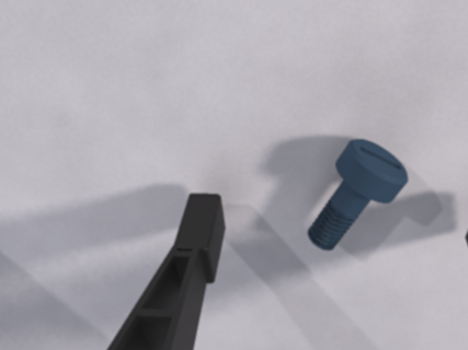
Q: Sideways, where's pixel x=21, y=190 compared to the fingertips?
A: 4 inches to the left
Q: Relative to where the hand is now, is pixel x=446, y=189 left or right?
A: right
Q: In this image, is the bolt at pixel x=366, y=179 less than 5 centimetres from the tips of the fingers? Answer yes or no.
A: yes
